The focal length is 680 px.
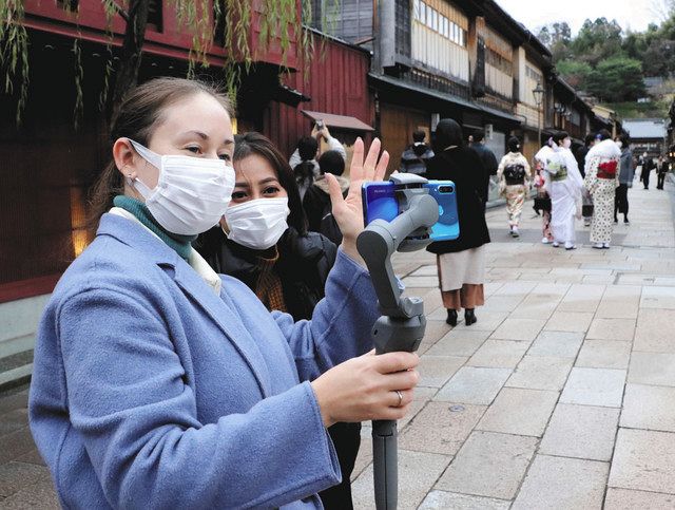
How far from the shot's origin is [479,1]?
21.6 m

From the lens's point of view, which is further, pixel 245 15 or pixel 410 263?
pixel 410 263

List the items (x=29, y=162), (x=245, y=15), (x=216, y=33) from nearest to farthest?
(x=245, y=15) → (x=29, y=162) → (x=216, y=33)

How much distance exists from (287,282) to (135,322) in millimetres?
1603

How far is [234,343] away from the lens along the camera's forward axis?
1331 mm

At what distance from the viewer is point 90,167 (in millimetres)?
7617

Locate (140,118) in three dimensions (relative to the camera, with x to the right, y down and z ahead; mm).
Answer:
(-422, -292, 1466)

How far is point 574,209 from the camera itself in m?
12.2

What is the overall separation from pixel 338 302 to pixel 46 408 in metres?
0.74

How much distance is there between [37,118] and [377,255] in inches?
265

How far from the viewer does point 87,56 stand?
7047mm

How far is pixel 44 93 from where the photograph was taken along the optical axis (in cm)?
694

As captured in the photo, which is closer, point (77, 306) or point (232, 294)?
point (77, 306)

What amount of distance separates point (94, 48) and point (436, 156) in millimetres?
3652

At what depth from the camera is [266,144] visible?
2451 millimetres

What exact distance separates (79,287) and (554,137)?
1242 cm

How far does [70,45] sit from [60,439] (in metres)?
6.25

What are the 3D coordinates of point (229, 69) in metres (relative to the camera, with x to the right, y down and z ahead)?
(-0.92, -1.57, 5.78)

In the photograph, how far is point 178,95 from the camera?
4.78 feet

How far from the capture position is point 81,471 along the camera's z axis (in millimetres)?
1219

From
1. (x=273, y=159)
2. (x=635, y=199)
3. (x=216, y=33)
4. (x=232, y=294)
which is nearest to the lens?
(x=232, y=294)

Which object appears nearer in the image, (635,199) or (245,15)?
(245,15)

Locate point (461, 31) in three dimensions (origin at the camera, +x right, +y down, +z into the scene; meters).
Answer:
(3.90, -7.04, 21.48)
